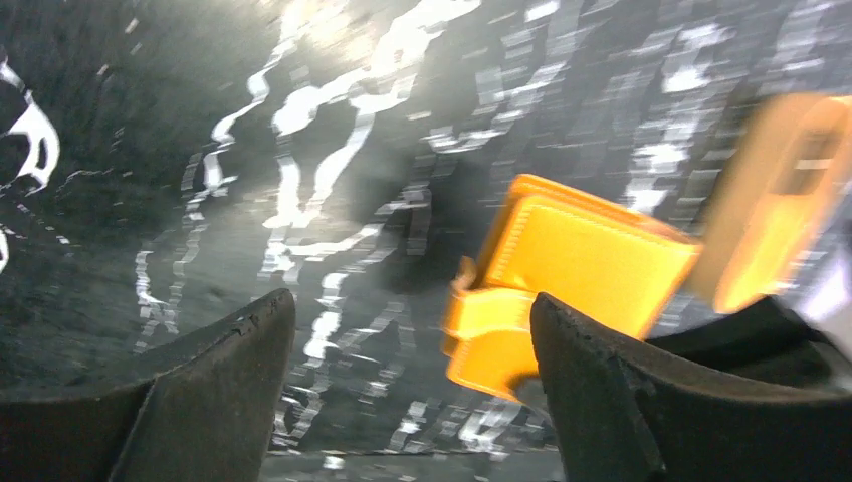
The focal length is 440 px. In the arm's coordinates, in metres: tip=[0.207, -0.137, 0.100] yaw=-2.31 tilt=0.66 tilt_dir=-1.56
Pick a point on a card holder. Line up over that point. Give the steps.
Card holder: at (785, 136)
Where the gripper would land: (330, 217)
Error right in the picture ~ 0.334 m
Error up in the picture ~ 0.016 m
Picture right, in the arm's axes = (cos(yaw), sin(yaw)) = (cos(-2.31), sin(-2.31)) = (-0.674, -0.739)
Picture up, in the arm's axes = (-sin(yaw), cos(yaw)) = (0.739, -0.674)
Move = error right * picture right + error up * picture up = 0.334 * (-0.674, -0.739) + 0.016 * (0.739, -0.674) = (-0.213, -0.258) m
New position = tip + move = (0.207, -0.137) + (-0.213, -0.258) = (-0.006, -0.395) m
Distance to move = sqrt((-0.213)**2 + (-0.258)**2) = 0.335 m
Lined up before the move (within 0.02 m)? 0.335 >= 0.02, so no
